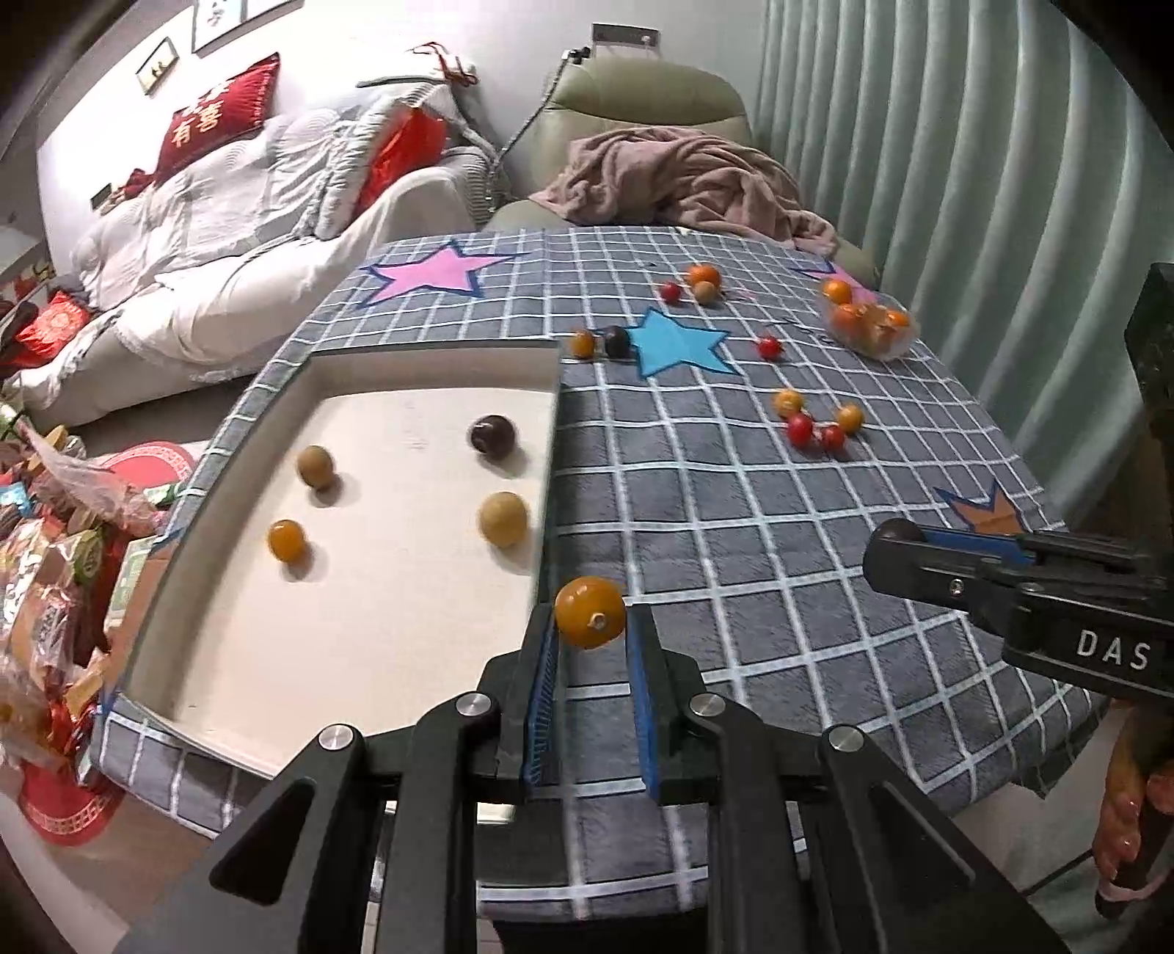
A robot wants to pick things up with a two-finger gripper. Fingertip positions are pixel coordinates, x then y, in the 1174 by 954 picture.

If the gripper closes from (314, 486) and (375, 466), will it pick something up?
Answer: No

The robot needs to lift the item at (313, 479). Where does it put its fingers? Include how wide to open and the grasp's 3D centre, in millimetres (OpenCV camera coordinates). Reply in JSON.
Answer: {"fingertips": [[304, 516], [337, 445]], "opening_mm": 61, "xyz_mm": [-168, -15, 245]}

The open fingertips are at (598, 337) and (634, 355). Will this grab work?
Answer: Yes

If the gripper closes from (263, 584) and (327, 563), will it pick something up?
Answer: No

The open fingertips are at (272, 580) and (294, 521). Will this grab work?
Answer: Yes

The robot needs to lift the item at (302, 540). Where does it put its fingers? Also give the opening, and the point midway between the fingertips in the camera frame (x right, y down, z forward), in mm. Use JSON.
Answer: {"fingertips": [[265, 574], [323, 525]], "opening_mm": 45, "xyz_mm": [-165, 26, 210]}

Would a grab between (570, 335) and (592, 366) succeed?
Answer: Yes

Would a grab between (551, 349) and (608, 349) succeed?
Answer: No

